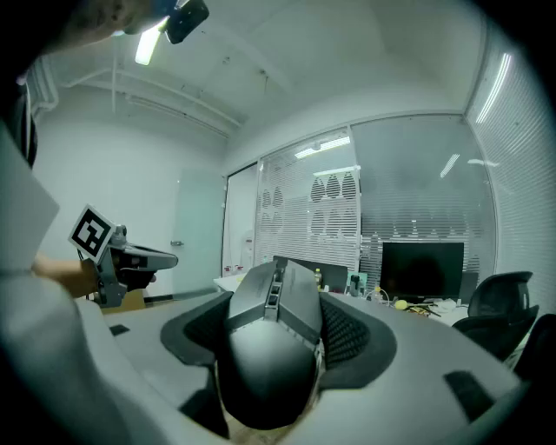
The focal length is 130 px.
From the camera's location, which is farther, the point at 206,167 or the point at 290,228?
the point at 206,167

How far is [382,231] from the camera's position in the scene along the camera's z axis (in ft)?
2.886

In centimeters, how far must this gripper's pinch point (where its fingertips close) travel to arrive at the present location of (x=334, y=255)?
115.1

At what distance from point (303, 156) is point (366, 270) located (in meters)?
1.339

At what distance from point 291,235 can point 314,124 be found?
4.424ft

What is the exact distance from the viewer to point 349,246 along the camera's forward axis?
1.044 m

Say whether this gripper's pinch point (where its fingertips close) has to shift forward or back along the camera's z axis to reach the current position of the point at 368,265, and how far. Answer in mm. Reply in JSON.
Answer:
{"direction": "forward", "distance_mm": 809}

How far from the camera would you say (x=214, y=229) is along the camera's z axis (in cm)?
214.2

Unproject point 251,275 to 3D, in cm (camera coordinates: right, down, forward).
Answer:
(-2.4, 4.4, 10.7)

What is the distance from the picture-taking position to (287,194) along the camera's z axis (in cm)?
151.1

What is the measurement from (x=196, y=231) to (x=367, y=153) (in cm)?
248.3

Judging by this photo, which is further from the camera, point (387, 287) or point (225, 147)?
point (225, 147)

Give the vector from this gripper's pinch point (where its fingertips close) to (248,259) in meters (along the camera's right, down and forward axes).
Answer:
(-0.483, 0.491, 1.896)

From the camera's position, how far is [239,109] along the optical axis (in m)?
1.954

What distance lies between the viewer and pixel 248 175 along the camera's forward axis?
200.3cm

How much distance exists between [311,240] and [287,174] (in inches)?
32.93

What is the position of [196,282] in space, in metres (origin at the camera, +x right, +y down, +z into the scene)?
(-1.375, 0.968, 1.877)

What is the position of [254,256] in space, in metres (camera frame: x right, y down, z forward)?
(-0.327, 0.417, 1.673)

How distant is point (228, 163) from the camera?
2303mm

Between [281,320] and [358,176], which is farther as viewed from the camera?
[358,176]

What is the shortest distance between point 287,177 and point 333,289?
4.225ft

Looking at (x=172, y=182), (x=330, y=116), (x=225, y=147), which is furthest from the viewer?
(x=225, y=147)

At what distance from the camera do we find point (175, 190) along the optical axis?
1.738 meters

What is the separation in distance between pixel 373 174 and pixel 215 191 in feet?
7.592

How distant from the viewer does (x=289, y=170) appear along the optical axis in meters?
1.510

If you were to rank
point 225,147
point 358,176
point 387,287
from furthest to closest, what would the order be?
point 225,147 → point 358,176 → point 387,287

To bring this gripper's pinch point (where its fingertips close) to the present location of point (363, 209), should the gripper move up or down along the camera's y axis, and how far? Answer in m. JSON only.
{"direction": "up", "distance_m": 0.188}
